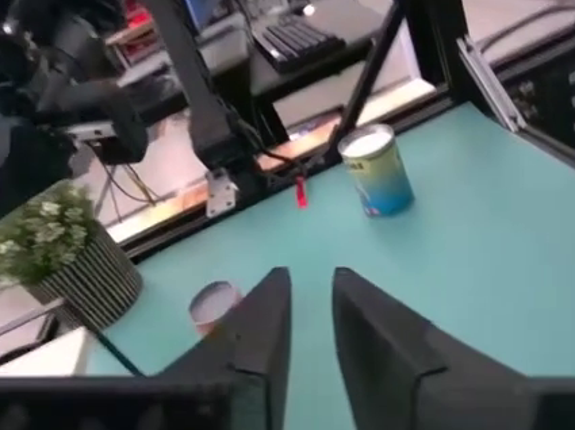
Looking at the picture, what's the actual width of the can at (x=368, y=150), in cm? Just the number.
5.9
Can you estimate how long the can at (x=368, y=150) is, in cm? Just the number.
11.3
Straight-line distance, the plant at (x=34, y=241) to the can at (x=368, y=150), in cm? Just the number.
42.6
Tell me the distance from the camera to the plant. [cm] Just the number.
54.7
